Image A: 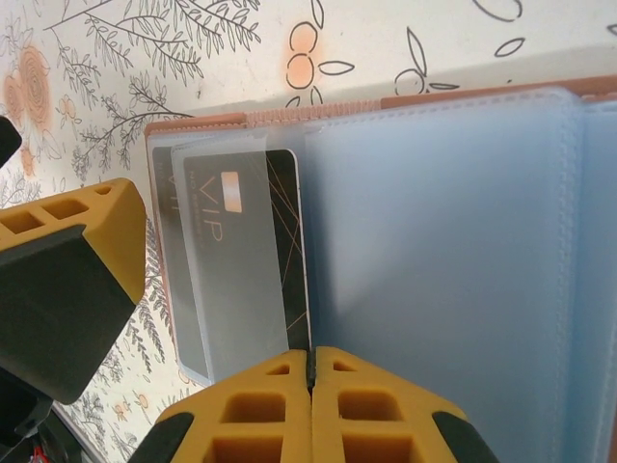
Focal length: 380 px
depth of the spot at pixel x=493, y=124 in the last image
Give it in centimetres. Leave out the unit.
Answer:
6.9
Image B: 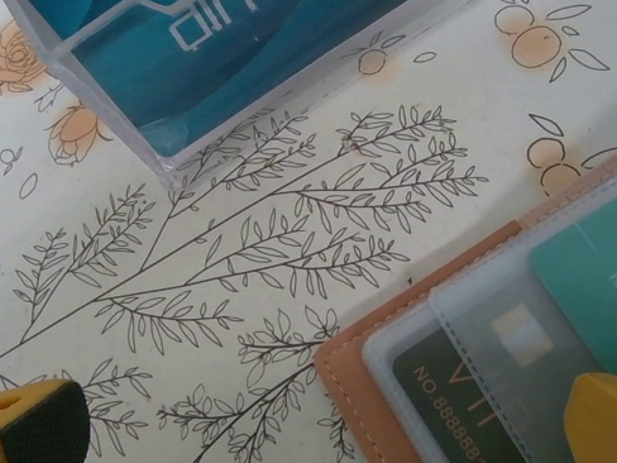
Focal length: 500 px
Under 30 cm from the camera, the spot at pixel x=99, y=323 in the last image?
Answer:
Yes.
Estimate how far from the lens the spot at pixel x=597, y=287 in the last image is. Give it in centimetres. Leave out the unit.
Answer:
9.7
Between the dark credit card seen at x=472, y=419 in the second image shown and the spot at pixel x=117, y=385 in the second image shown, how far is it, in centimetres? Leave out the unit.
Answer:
8.9
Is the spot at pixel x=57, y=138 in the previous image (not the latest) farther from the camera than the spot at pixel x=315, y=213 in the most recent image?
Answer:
Yes.
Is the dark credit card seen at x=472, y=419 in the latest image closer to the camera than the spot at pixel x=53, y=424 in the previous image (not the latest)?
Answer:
Yes.
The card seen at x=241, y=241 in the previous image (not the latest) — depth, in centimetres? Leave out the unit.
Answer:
11.0
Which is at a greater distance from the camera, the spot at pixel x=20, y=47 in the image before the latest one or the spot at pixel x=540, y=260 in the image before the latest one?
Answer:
spot at pixel x=20, y=47 in the image before the latest one
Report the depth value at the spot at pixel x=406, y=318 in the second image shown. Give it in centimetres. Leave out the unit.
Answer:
11.3
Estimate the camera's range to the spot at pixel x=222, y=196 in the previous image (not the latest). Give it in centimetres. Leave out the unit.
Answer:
11.1
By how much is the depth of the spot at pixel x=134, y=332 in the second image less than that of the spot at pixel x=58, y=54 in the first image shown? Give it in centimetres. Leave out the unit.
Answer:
5.4
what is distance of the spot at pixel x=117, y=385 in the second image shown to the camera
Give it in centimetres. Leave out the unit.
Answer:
13.2
